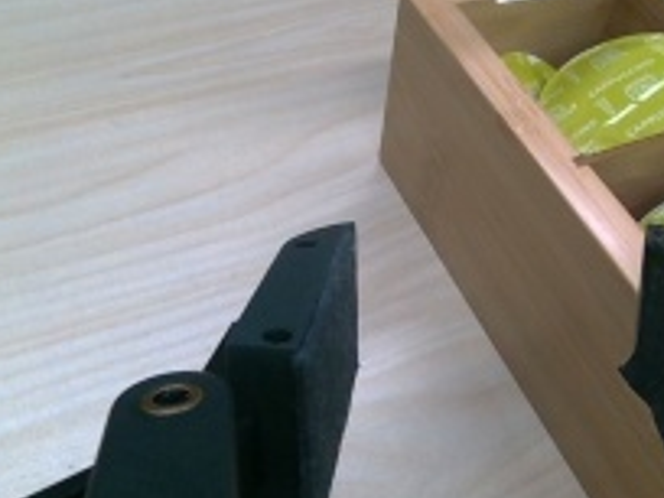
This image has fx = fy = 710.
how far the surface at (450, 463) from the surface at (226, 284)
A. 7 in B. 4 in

B

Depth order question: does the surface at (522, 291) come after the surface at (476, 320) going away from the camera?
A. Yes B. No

B

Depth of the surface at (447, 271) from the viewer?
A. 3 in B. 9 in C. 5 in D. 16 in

B

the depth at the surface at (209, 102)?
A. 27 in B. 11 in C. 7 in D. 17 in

B

